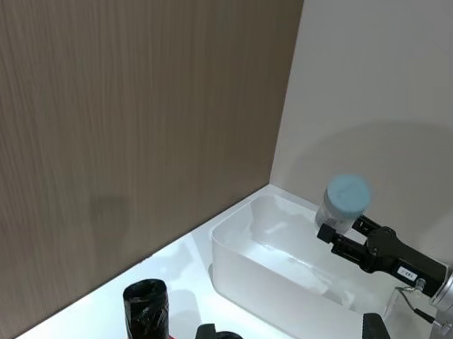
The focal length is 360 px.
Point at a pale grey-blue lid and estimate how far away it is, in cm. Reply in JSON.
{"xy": [347, 194], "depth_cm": 40.1}
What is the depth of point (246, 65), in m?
0.679
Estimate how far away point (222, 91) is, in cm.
65.2
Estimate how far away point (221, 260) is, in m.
0.572
